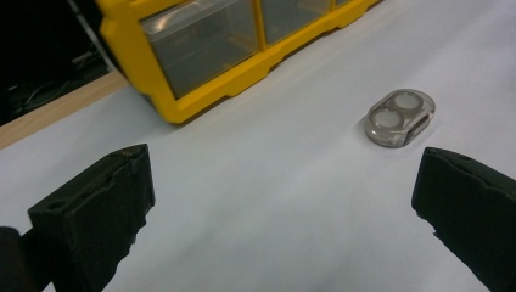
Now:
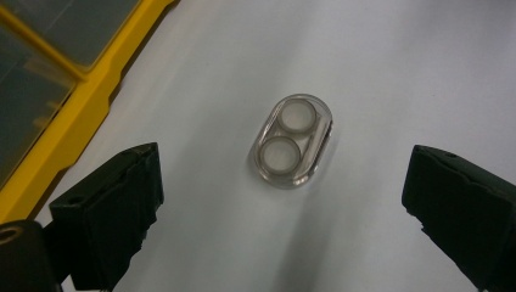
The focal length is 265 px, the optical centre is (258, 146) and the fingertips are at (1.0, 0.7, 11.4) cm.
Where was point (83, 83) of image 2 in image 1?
[262, 52]
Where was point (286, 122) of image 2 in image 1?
[397, 102]
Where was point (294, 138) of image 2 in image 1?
[401, 112]
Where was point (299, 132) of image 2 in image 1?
[406, 109]
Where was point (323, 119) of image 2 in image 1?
[427, 108]
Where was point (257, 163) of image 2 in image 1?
[368, 119]
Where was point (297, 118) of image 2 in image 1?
[406, 102]
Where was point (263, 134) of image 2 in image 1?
[378, 104]
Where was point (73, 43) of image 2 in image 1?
[271, 27]
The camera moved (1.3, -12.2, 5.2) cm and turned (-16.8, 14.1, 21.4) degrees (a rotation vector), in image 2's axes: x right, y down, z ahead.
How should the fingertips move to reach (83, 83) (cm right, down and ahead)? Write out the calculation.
Match in image 1: (262, 52)
Lens distortion: small
Corrected for the turn = (262, 52) rotated by (16.8, -14.1, -21.4) degrees = (132, -35)
Disparity in y = -35 - 83 = -118 px
Pixels from centre = -35 - 146 = -181 px
Depth = (focal length × move down - pixels from centre × move ahead) / disparity = (265 × (-12.2) - (-181) × 5.2) / (-118) = (-3233 - (-941.2)) / (-118) = -2291.8 / (-118) = 19.4 cm
Right of the camera = (x - centre x) × depth / focal length = (83 - 258) × 19.4 / 265 = -12.8 cm
Down from the camera = (y - centre y) × depth / focal length = (83 - 146) × 19.4 / 265 = -4.6 cm
Offset = (right, down, depth) - fingertips = (-12.8, -4.6, 19.4) - (1.0, 0.7, 11.4) = (-13.8, -5.3, 8.0) cm
Between the fingers? no
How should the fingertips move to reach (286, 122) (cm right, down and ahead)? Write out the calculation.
Match in image 1: (397, 102)
Lens distortion: small
Corrected for the turn = (397, 102) rotated by (16.8, -14.1, -21.4) degrees = (294, -15)
Disparity in y = -15 - 122 = -137 px
Pixels from centre = -15 - 146 = -161 px
Depth = (focal length × move down - pixels from centre × move ahead) / disparity = (265 × (-12.2) - (-161) × 5.2) / (-137) = (-3233 - (-837.2)) / (-137) = -2395.8 / (-137) = 17.5 cm
Right of the camera = (x - centre x) × depth / focal length = (286 - 258) × 17.5 / 265 = 1.8 cm
Down from the camera = (y - centre y) × depth / focal length = (122 - 146) × 17.5 / 265 = -1.6 cm
Offset = (right, down, depth) - fingertips = (1.8, -1.6, 17.5) - (1.0, 0.7, 11.4) = (0.8, -2.3, 6.1) cm
Between the fingers? no
